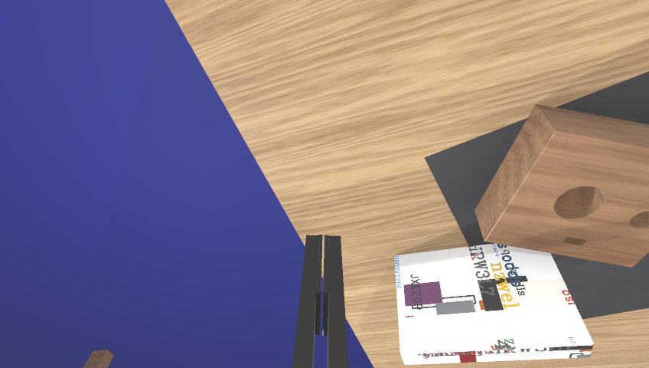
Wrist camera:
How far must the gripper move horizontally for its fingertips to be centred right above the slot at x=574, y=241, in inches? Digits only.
8
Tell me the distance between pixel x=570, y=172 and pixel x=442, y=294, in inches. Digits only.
5
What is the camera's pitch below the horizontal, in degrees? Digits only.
50
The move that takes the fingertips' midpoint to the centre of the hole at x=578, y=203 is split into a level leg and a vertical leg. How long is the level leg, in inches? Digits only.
7
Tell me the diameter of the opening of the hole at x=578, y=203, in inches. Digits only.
1
